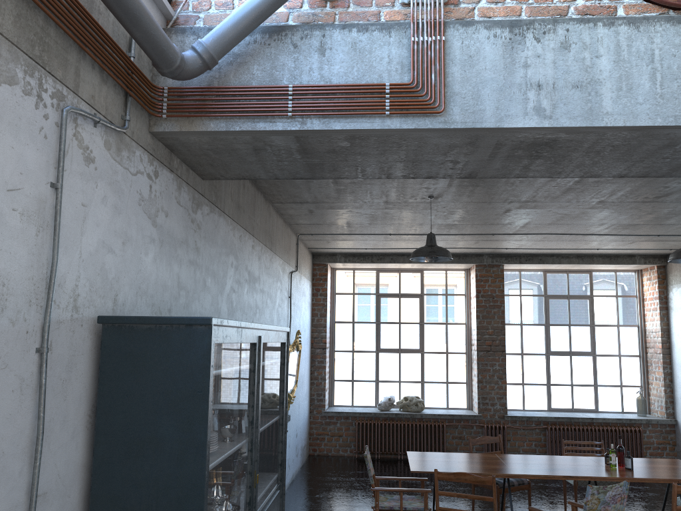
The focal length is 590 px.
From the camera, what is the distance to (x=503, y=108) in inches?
135

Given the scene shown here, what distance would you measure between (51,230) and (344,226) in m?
6.55

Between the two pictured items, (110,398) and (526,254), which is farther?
(526,254)

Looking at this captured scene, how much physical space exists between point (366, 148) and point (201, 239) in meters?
1.58

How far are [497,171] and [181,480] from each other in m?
2.94

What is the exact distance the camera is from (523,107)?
3414 millimetres

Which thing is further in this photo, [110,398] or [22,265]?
[110,398]

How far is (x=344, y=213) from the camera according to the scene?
8002 mm

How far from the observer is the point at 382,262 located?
11657 millimetres

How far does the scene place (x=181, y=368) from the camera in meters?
2.81

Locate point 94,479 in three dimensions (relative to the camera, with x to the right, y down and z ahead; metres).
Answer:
(-1.15, 1.05, 2.76)

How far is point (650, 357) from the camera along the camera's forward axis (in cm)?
1162

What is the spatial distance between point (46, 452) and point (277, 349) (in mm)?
2399

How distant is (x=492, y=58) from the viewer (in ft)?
11.4

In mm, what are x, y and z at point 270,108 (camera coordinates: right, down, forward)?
(-416, -868, 3493)

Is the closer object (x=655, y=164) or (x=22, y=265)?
(x=22, y=265)

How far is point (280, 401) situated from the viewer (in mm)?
4943

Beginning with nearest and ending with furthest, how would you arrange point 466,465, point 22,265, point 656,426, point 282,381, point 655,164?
point 22,265
point 655,164
point 282,381
point 466,465
point 656,426

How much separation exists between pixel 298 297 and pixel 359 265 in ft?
7.99

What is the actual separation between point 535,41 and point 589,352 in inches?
389

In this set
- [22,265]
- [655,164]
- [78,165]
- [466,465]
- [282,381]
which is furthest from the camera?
[466,465]

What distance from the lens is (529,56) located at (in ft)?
11.3

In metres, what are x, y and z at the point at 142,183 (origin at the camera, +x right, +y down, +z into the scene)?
(-1.17, -0.43, 3.48)
